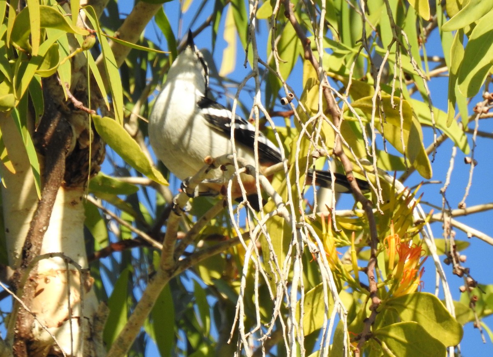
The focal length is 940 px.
Question: For this image, determine the depth of the yellow-green leaf @ column 109, row 68. Tell me briefly.
Answer: It's about 21.9in away.

Question: Work out how much farther the point at column 79, row 279 lies from the camera than the point at column 3, row 69 does. Tell me briefly.
Answer: I'd say 7.0in.

Question: The point at column 40, row 305 and the point at column 409, row 271: which one is nearer to the camera? Tell me briefly.
Answer: The point at column 409, row 271 is in front.

Question: Tell me the distance from the viewpoint to the cluster of orange flowers @ column 404, row 263. Tell me briefly.
Answer: Estimated at 22.9in.

